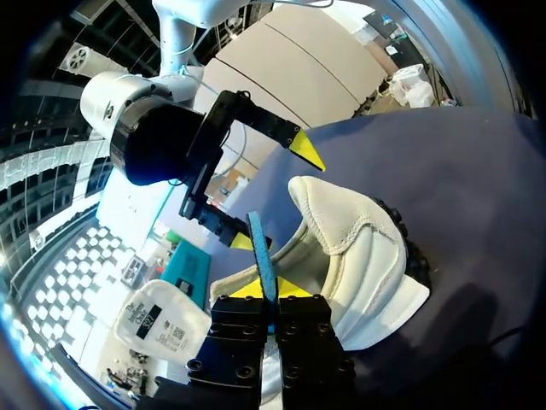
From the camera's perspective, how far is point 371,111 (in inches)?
71.58

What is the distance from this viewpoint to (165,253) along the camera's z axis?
3.968 meters

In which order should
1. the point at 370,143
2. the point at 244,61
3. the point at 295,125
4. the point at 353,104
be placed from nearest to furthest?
the point at 295,125
the point at 370,143
the point at 244,61
the point at 353,104

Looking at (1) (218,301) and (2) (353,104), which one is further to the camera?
(2) (353,104)

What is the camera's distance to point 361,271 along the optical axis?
0.076m

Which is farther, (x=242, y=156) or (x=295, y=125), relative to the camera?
(x=242, y=156)

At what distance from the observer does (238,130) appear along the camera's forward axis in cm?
197.4

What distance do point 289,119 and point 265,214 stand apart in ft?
6.056

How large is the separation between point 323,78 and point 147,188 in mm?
2318

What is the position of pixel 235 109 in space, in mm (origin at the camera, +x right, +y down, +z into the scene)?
(-31, -83, 132)

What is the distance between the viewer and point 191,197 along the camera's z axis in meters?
0.167

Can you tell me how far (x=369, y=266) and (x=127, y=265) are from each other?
136.30 inches

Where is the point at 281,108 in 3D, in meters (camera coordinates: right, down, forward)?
(0.119, -1.174, 1.885)

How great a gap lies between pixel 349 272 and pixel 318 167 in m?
0.092

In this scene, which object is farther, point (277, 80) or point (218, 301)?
point (277, 80)

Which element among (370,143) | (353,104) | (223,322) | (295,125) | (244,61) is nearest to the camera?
(223,322)

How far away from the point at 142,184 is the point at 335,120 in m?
2.405

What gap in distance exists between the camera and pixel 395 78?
4.084 feet

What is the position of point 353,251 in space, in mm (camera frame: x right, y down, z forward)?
(38, 20, 76)

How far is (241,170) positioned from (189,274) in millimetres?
1808

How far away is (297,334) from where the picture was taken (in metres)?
0.063

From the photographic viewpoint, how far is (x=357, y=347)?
0.096 meters

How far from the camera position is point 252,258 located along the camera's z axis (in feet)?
1.255
